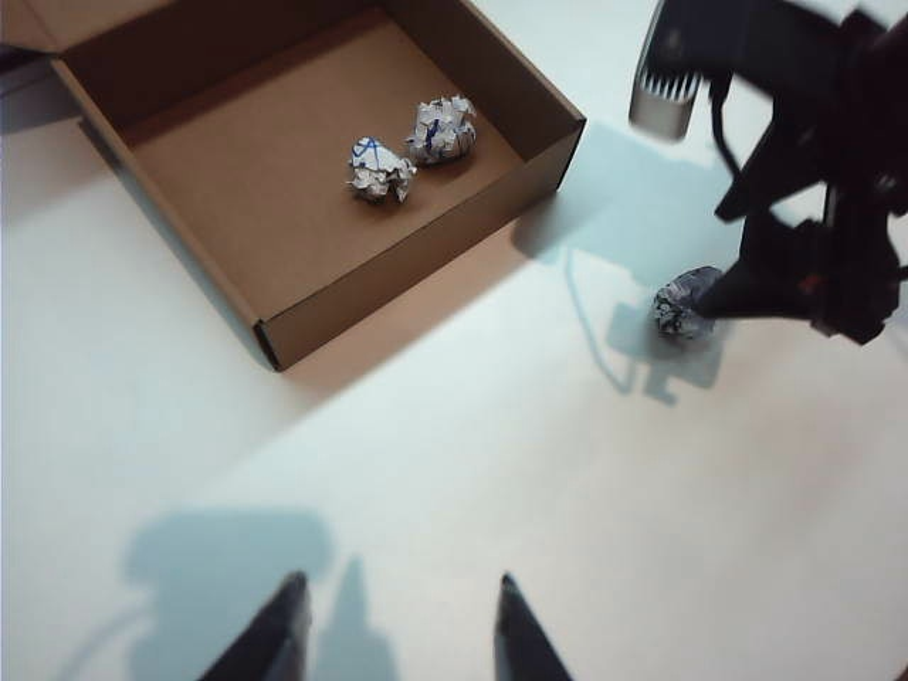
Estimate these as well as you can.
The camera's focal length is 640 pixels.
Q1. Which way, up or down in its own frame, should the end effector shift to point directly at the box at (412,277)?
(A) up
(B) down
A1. (B)

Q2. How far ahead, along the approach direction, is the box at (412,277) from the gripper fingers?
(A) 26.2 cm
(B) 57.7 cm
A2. (A)

